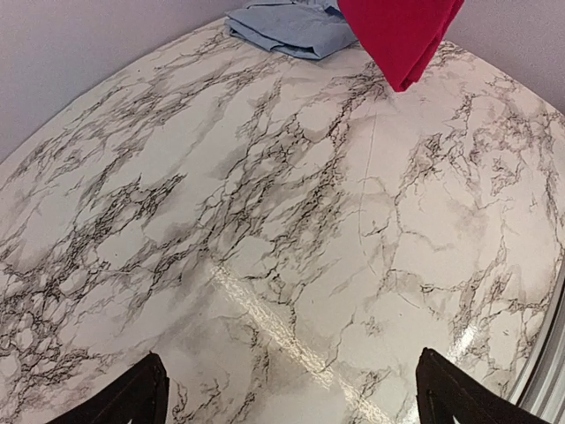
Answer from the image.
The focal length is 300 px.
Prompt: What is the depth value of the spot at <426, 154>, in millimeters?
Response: About 312 millimeters.

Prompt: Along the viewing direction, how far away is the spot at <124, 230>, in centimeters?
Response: 27.2 centimeters.

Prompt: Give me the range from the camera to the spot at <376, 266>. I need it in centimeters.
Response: Roughly 24.8 centimeters from the viewpoint.

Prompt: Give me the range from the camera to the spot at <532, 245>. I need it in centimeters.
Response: The spot at <532, 245> sits about 24.9 centimeters away.

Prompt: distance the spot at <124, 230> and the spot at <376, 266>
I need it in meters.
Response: 0.245 meters or so.

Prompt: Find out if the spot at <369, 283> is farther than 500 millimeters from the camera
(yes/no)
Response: No.

